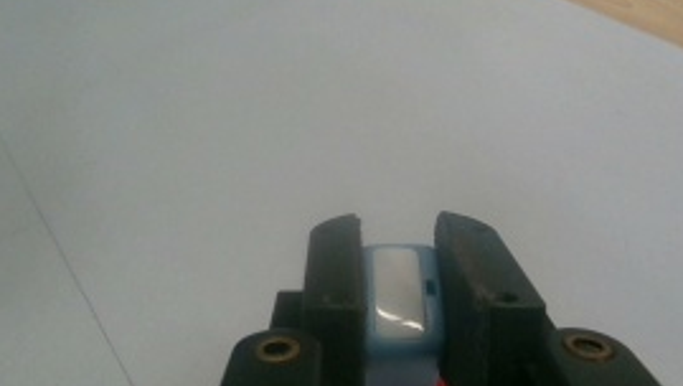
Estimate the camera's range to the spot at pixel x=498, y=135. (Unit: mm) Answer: 246
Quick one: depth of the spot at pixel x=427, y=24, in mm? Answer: 317
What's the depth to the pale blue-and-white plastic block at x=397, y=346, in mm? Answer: 77
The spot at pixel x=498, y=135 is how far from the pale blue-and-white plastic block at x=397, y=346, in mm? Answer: 186
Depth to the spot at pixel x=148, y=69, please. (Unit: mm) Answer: 303
